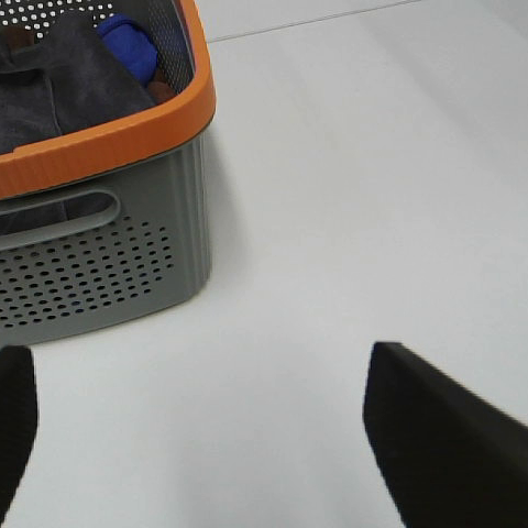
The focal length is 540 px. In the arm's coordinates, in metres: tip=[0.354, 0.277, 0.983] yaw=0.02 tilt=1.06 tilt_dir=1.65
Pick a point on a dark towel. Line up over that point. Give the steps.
Dark towel: at (25, 94)
Where the gripper would land: below the image
Offset right in the image: about -0.170 m
Offset up in the image: about 0.366 m
Image right, in the arm's axes = (cos(yaw), sin(yaw)) = (cos(0.02), sin(0.02)) = (1.000, 0.020)
Image up, in the arm's axes = (-sin(yaw), cos(yaw)) = (-0.020, 1.000)
Move = offset right * image right + offset up * image up = -0.170 * (1.000, 0.020) + 0.366 * (-0.020, 1.000) = (-0.177, 0.363) m
Goal = tip + move = (0.354, 0.277) + (-0.177, 0.363) = (0.177, 0.640) m
Distance to move = sqrt((-0.177)^2 + 0.363^2) = 0.404 m
Lined up before moving (within 0.02 m)? 0.404 >= 0.02, so no
